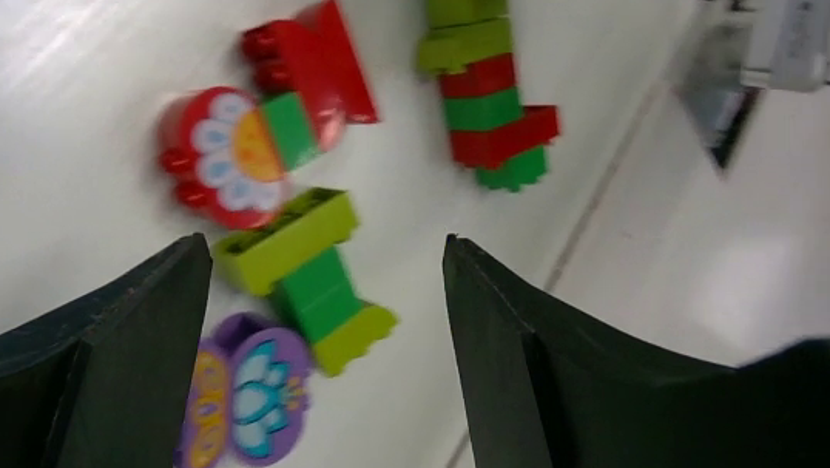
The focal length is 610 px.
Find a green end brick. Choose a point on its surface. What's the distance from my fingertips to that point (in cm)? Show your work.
Where the fingertips would meet: at (323, 252), depth ≈ 14.9 cm
Green end brick: at (286, 115), depth ≈ 26.6 cm
Ahead = object depth - fingertip depth = 26.6 - 14.9 = 11.7 cm
Right of the fingertips ≈ -2.2 cm
Down from the fingertips ≈ -4.6 cm
Distance = √(ahead² + right² + down²) = √(11.7² + (-2.2)² + (-4.6)²) = 12.8 cm
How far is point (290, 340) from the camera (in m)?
0.274
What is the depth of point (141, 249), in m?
0.265
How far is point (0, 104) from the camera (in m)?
0.233
